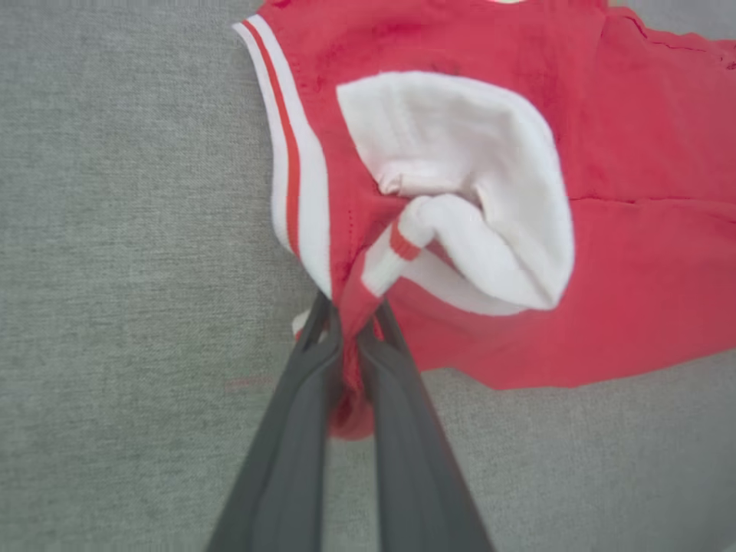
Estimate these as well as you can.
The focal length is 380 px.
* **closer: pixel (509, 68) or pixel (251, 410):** Pixel (251, 410).
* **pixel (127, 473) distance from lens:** 0.131 meters.
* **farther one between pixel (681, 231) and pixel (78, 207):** Pixel (681, 231).
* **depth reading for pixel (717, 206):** 0.222 meters.
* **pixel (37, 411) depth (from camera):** 0.126 meters.
